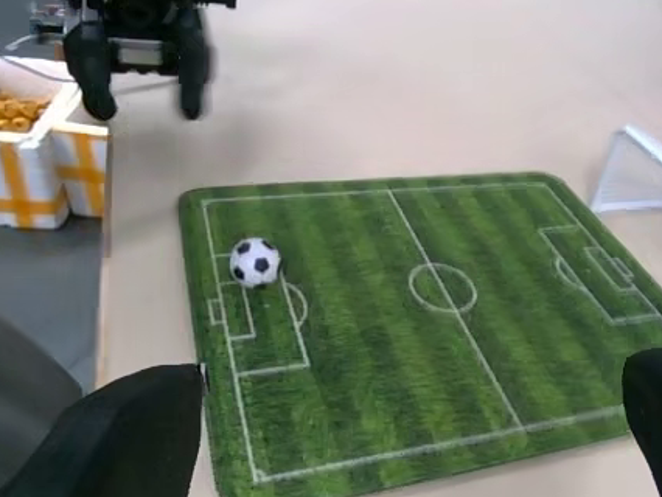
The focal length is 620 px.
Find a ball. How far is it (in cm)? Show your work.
Position in the image: (255, 261)
Edges: (230, 262), (280, 262)
Apparent size = 280 - 230 = 50 px
True size ≈ 2.2 cm
Distance = focal length · true size / apparent size = 620 · 2.2 / 50 = 27.3 cm
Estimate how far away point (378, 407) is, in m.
0.241
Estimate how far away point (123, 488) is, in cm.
7.1
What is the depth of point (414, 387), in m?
0.251
